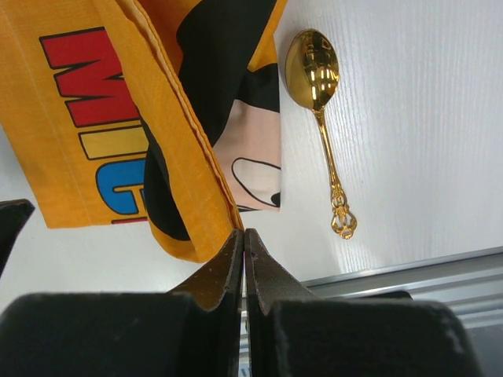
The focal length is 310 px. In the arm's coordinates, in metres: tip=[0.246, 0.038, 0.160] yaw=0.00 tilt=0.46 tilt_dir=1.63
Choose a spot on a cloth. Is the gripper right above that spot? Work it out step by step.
Cloth: pixel (138, 140)
Where the gripper would land: (250, 149)
Offset right in the picture ≈ -0.103 m
Offset up in the picture ≈ 0.006 m
Picture right, in the arm's axes = (cos(yaw), sin(yaw)) = (cos(0.00), sin(0.00)) = (1.000, 0.000)
Picture up, in the arm's axes = (-sin(yaw), cos(yaw)) = (0.000, 1.000)
Move = offset right × picture right + offset up × picture up = -0.103 × (1.000, 0.000) + 0.006 × (0.000, 1.000) = (-0.103, 0.006) m
Goal = tip + move = (0.246, 0.038) + (-0.103, 0.006) = (0.143, 0.044) m
Length of the move = √((-0.103)² + 0.006²) = 0.103 m
Lined up (within 0.02 m)? 0.103 ≥ 0.02, so no
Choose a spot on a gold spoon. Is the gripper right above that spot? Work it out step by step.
Gold spoon: pixel (311, 71)
Where the gripper would land: (250, 149)
Offset right in the picture ≈ 0.045 m
Offset up in the picture ≈ 0.070 m
Picture right, in the arm's axes = (cos(yaw), sin(yaw)) = (cos(0.00), sin(0.00)) = (1.000, 0.000)
Picture up, in the arm's axes = (-sin(yaw), cos(yaw)) = (0.000, 1.000)
Move = offset right × picture right + offset up × picture up = 0.045 × (1.000, 0.000) + 0.070 × (0.000, 1.000) = (0.045, 0.070) m
Goal = tip + move = (0.246, 0.038) + (0.045, 0.070) = (0.291, 0.108) m
Length of the move = √(0.045² + 0.070²) = 0.083 m
Lined up (within 0.02 m)? 0.083 ≥ 0.02, so no
